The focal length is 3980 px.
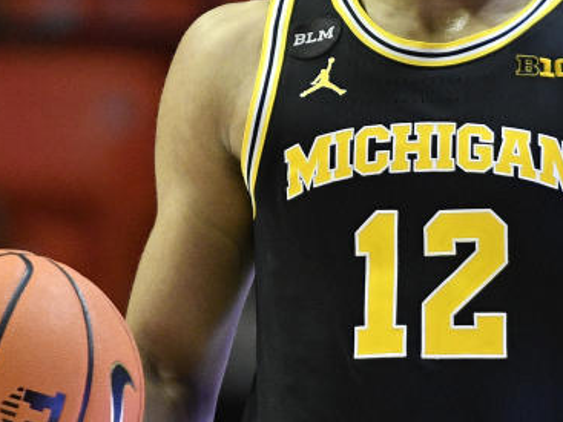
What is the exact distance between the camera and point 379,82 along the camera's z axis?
20.4ft

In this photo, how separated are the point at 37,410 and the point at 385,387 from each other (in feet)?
1.73

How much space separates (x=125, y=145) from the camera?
51.3 feet

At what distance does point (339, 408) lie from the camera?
238 inches

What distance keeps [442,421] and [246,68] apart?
2.70 feet

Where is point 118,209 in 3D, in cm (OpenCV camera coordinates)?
(-64, -1, 1563)

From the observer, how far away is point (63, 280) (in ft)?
19.9

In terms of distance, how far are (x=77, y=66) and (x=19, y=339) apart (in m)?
10.2

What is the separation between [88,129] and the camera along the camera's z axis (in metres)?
15.7

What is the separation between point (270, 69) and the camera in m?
6.37

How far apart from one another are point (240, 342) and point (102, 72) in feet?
4.08

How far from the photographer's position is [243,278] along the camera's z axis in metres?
6.76

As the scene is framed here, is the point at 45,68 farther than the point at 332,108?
Yes

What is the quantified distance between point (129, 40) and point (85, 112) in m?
0.98

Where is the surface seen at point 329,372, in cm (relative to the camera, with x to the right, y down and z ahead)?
(7, 25, 608)

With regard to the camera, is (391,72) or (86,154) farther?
(86,154)

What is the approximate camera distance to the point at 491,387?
5896 mm

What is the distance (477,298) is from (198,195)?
30.8 inches

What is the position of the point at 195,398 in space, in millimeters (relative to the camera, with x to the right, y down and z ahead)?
(-144, 313, 6689)

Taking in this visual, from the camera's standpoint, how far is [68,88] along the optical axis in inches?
627

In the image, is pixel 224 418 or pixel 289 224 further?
pixel 224 418
